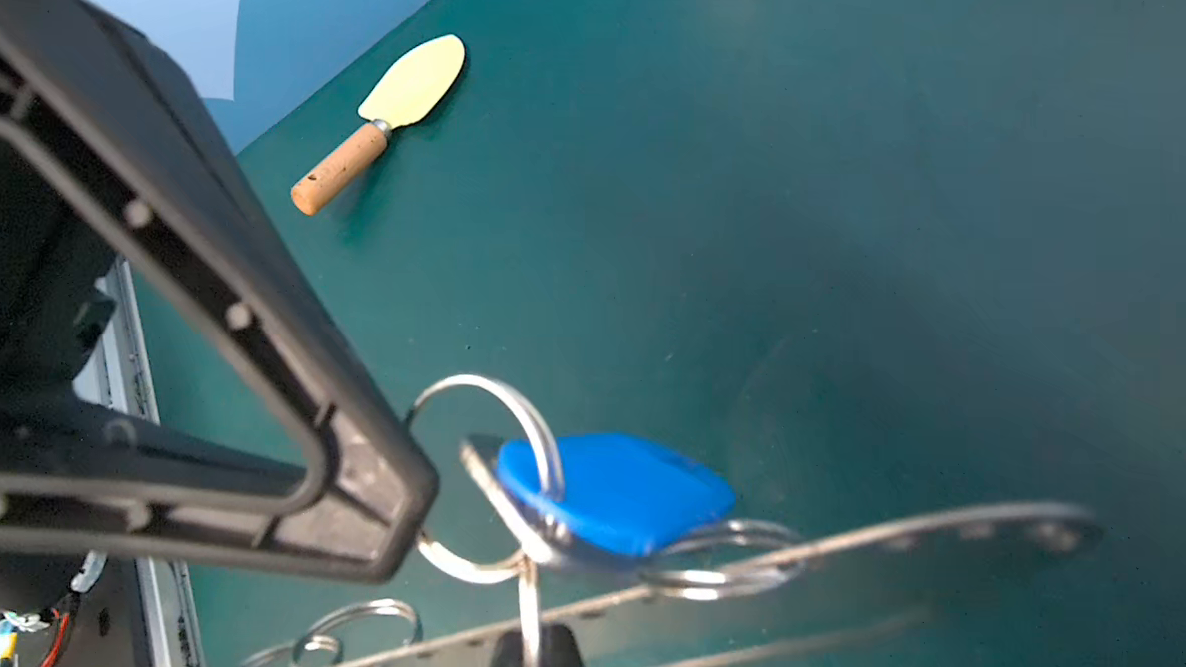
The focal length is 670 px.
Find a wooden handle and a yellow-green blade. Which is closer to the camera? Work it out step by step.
Wooden handle: at (357, 153), depth ≈ 48.5 cm
Yellow-green blade: at (424, 73), depth ≈ 54.1 cm
Comparison: 48.5 < 54.1
Answer: wooden handle
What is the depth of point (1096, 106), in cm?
31.6
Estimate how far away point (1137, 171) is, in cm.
29.2
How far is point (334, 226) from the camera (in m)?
0.485
